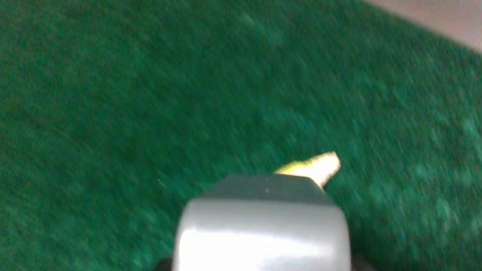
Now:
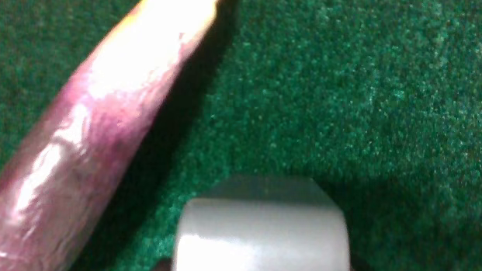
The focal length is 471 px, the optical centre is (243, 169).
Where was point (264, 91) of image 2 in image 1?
hidden
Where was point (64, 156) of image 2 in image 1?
hidden
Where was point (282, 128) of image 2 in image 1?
hidden
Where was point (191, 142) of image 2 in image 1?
hidden
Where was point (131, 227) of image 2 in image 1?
out of view
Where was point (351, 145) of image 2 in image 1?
out of view
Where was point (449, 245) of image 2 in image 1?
out of view
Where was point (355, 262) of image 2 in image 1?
on the gripper
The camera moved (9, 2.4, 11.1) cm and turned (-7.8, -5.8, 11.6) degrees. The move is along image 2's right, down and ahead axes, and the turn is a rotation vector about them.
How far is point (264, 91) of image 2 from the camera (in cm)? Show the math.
Match in image 1: hidden, so can't triangulate
Estimated depth ≈ 21.6 cm
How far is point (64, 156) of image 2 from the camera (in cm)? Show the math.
Match in image 1: hidden, so can't triangulate
Estimated depth ≈ 17.8 cm
